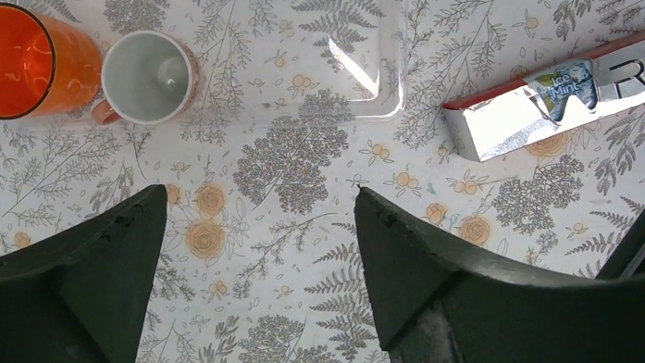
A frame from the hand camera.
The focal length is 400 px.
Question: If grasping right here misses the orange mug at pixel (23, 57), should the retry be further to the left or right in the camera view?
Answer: Left.

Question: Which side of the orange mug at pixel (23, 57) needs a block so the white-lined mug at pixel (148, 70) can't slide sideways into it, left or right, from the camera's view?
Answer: Right.

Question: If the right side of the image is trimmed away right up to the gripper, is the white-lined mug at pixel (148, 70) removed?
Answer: No.

